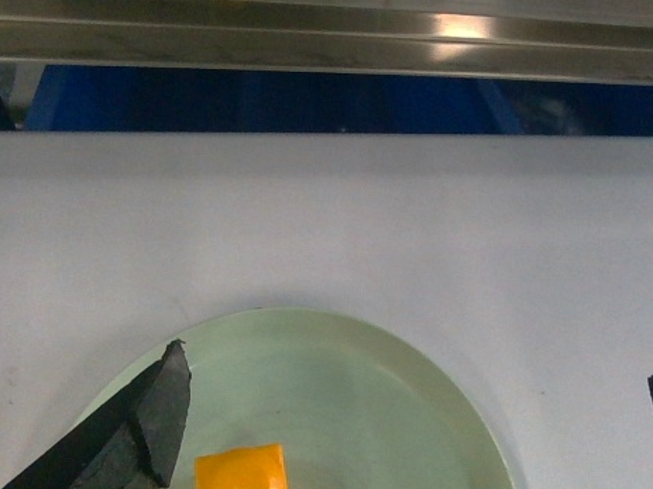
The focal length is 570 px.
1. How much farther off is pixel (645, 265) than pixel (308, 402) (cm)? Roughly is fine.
7 centimeters
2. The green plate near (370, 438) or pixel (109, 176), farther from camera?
pixel (109, 176)
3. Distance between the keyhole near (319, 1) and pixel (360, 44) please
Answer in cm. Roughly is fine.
keyhole not visible
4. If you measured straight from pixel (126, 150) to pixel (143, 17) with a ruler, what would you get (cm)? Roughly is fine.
9 centimeters
